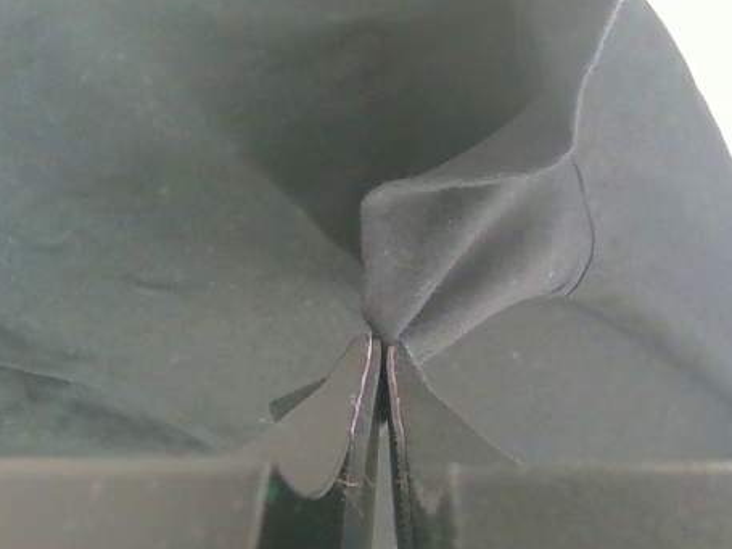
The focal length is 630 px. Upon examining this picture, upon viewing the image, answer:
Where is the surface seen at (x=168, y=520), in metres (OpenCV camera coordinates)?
(-0.010, 0.012, 0.032)

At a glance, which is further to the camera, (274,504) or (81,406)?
(81,406)

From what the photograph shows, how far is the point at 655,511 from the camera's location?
31 millimetres

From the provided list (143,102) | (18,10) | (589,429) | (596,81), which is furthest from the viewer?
(589,429)

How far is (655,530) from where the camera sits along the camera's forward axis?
0.031 metres

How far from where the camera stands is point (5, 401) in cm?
26.8

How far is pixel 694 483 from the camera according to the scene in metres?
0.032

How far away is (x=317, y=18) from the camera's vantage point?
0.242 m

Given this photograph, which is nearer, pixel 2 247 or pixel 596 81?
pixel 2 247

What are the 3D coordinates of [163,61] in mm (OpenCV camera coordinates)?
(-73, -77, 230)

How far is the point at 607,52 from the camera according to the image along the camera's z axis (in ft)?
0.937

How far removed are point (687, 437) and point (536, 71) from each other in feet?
1.127

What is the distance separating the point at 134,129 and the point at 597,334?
0.286 m

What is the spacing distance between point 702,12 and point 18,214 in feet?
1.056

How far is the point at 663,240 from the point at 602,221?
0.054m

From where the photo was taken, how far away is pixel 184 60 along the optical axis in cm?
23.2

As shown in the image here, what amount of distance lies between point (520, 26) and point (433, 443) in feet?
0.724

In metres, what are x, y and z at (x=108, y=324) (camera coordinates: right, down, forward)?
(-0.109, 0.021, 0.269)

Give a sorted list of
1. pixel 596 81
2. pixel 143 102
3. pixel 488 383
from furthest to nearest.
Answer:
pixel 488 383
pixel 596 81
pixel 143 102

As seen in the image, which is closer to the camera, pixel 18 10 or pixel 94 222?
pixel 18 10

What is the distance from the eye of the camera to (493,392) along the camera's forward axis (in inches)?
14.68

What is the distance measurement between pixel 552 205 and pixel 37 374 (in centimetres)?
23.7

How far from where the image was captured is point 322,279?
29.7 cm
